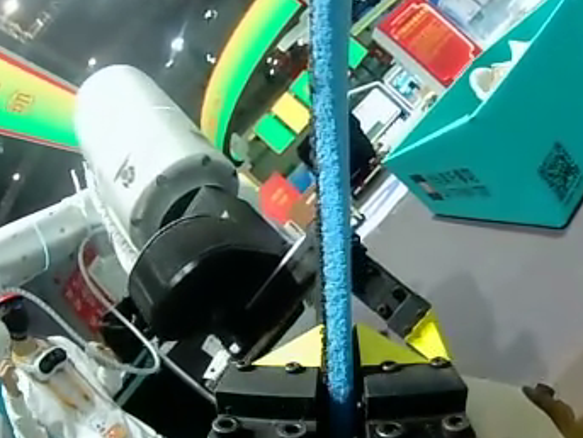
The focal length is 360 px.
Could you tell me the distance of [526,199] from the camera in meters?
0.287

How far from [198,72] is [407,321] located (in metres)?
8.544

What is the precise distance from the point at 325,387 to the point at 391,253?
628 mm

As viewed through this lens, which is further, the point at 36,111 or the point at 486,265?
the point at 36,111

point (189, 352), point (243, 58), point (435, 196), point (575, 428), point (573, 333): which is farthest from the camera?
point (243, 58)

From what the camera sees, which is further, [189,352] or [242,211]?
[189,352]

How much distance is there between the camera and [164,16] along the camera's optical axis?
19.750 ft

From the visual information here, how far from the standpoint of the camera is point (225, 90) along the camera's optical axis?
754.9cm

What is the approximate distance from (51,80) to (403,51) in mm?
6880

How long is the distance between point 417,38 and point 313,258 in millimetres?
7824

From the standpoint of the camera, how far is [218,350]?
91.95 inches

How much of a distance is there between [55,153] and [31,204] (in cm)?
144.1

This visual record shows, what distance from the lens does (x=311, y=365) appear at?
89 mm

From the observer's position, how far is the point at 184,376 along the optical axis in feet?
6.256

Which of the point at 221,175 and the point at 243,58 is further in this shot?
the point at 243,58

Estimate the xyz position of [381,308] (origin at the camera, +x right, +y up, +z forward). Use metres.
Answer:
(0.047, -0.048, 0.185)

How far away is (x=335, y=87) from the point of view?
0.070 m

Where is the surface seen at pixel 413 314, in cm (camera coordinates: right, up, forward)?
(6.1, -5.0, 17.1)

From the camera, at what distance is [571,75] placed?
251 millimetres

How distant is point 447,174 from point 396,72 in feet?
25.597

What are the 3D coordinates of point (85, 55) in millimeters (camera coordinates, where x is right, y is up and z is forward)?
(-3985, 2944, 5469)

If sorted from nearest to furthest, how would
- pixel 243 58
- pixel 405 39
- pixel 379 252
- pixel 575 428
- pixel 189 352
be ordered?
pixel 575 428, pixel 379 252, pixel 189 352, pixel 405 39, pixel 243 58

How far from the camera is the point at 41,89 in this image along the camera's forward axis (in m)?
4.757
